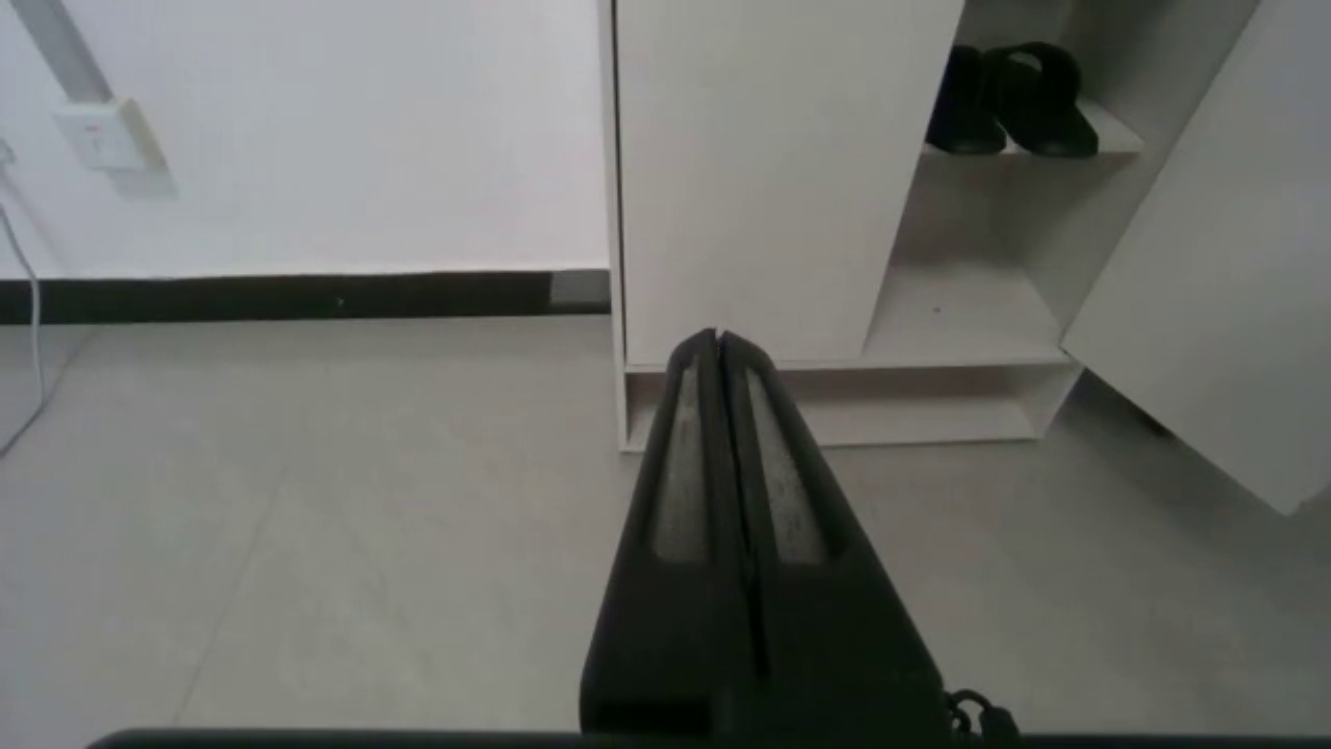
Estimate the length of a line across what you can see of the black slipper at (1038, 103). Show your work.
Physical size ≈ 9.6 cm
Opposite edges: (995, 115), (1077, 93)
Apparent size = √((1077 - 995)² + (115 - 93)²) = 85 px
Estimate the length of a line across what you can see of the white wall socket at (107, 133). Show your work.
Physical size ≈ 8.4 cm
Opposite edges: (104, 104), (111, 170)
Apparent size = √((111 - 104)² + (170 - 104)²) = 66 px
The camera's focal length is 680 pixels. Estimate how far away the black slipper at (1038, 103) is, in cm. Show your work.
Distance from the camera = focal length · physical size / apparent size = 680 · 9.6 / 85 = 76.8 cm
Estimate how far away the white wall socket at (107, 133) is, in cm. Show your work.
Distance from the camera = focal length · physical size / apparent size = 680 · 8.4 / 66 = 86.5 cm
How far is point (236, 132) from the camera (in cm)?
86.6
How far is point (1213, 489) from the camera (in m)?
0.881
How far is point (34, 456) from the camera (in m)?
0.886
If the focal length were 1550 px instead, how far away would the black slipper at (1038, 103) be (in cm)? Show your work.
Distance from the camera = focal length · physical size / apparent size = 1550 · 9.6 / 85 = 175.1 cm
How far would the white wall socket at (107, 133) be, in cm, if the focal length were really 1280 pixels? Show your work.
Distance from the camera = focal length · physical size / apparent size = 1280 · 8.4 / 66 = 162.9 cm
